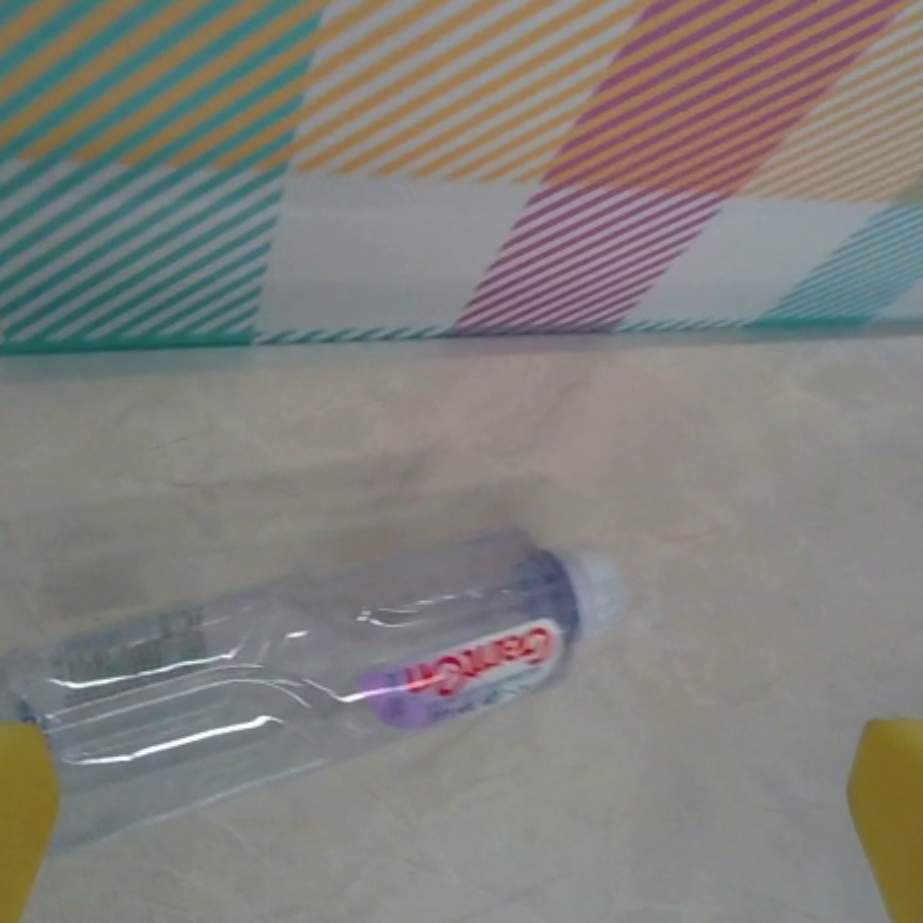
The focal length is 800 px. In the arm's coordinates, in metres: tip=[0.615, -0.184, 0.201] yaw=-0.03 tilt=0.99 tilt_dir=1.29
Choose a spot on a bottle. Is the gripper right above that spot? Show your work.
Bottle: pixel (315, 670)
Spot straight below the gripper: (249, 841)
Error right in the image ≈ 0.007 m
Error up in the image ≈ 0.040 m
Image right, in the arm's axes = (cos(yaw), sin(yaw)) = (cos(-0.03), sin(-0.03)) = (1.000, -0.030)
Image up, in the arm's axes = (-sin(yaw), cos(yaw)) = (0.030, 1.000)
Move = error right * image right + error up * image up = 0.007 * (1.000, -0.030) + 0.040 * (0.030, 1.000) = (0.008, 0.040) m
Target = tip + move = (0.615, -0.184) + (0.008, 0.040) = (0.623, -0.144) m
Length of the move = sqrt(0.008^2 + 0.040^2) = 0.041 m
Lined up (within 0.02 m)? 0.041 >= 0.02, so no
